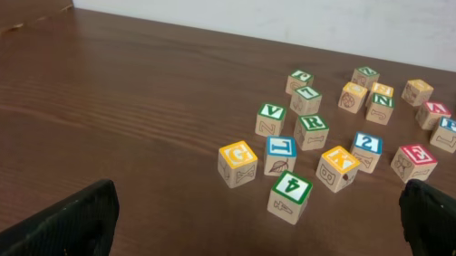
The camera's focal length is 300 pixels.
the block located at (237, 157) broader than 10 cm
(a) No
(b) Yes
a
